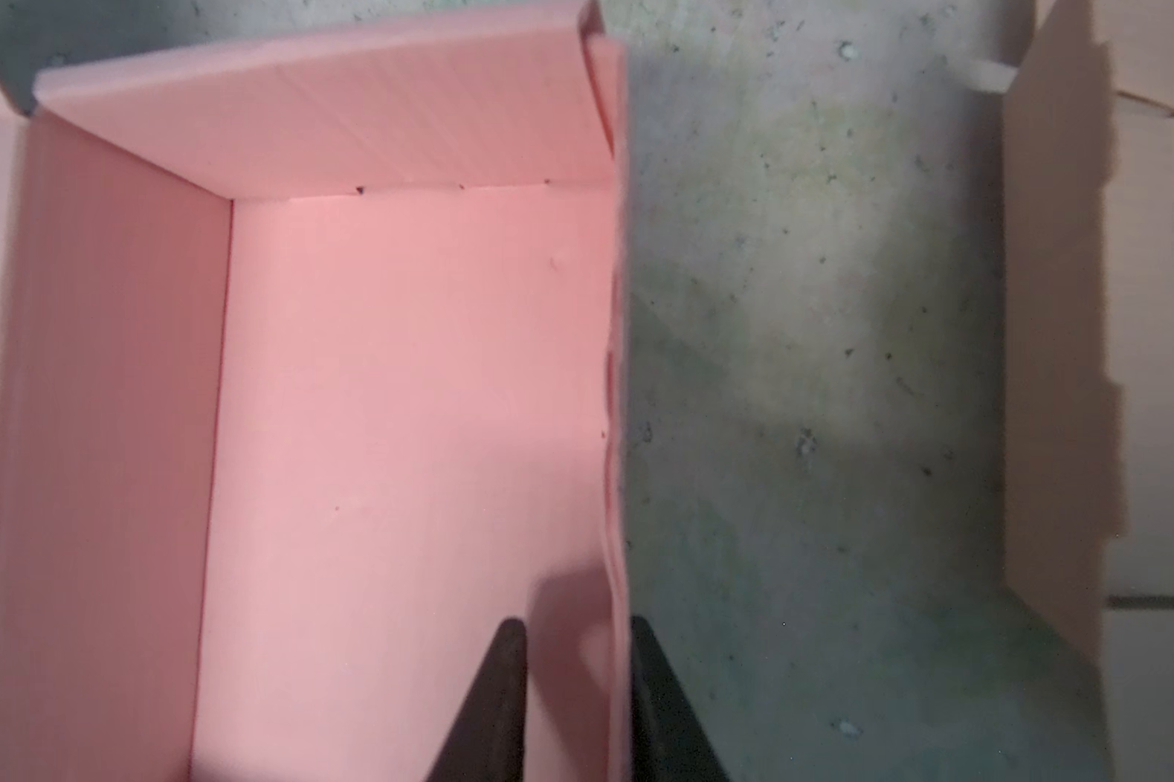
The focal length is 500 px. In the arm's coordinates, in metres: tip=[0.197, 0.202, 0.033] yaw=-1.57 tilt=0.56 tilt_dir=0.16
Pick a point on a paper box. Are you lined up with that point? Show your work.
Paper box: at (233, 309)
Where the gripper would land: (566, 618)
Offset right in the picture ≈ -0.081 m
Offset up in the picture ≈ 0.063 m
Picture right, in the arm's axes = (cos(yaw), sin(yaw)) = (cos(-1.57), sin(-1.57)) = (0.001, -1.000)
Picture up, in the arm's axes = (-sin(yaw), cos(yaw)) = (1.000, 0.001)
Move = offset right × picture right + offset up × picture up = -0.081 × (0.001, -1.000) + 0.063 × (1.000, 0.001) = (0.063, 0.081) m
New position = tip + move = (0.197, 0.202) + (0.063, 0.081) = (0.260, 0.283) m
Distance to move = √(0.063² + 0.081²) = 0.103 m
Lined up (within 0.02 m)? 0.103 ≥ 0.02, so no
